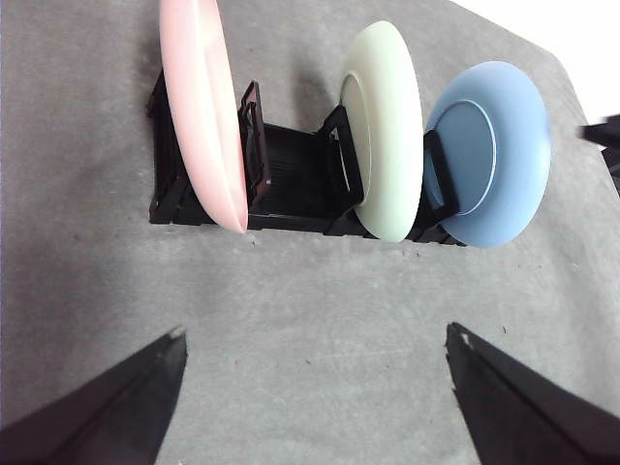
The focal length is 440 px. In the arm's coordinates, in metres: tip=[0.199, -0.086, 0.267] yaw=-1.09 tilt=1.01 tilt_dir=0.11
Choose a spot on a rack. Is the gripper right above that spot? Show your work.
Rack: at (292, 174)
Where the gripper would land: (140, 436)
Gap right in the image ≈ 0.098 m
Gap up in the image ≈ 0.255 m
Image right, in the arm's axes = (cos(yaw), sin(yaw)) = (cos(-1.09), sin(-1.09)) = (0.462, -0.887)
Image up, in the arm's axes = (-sin(yaw), cos(yaw)) = (0.887, 0.462)
Move = gap right × image right + gap up × image up = 0.098 × (0.462, -0.887) + 0.255 × (0.887, 0.462) = (0.271, 0.031) m
Goal = tip + move = (0.199, -0.086) + (0.271, 0.031) = (0.470, -0.055) m
Length of the move = √(0.271² + 0.031²) = 0.273 m
Lined up (within 0.02 m)? 0.273 ≥ 0.02, so no
